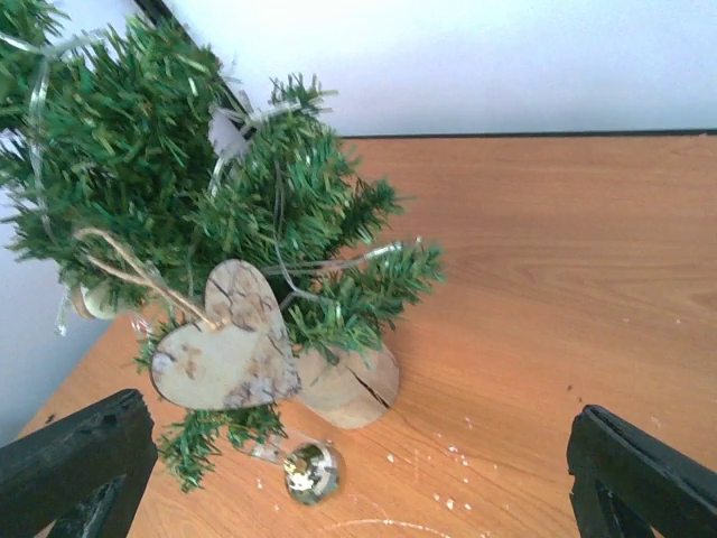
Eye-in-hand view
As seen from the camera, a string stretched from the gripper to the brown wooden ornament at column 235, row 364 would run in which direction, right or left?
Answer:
Left.
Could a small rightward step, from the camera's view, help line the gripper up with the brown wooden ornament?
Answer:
No.
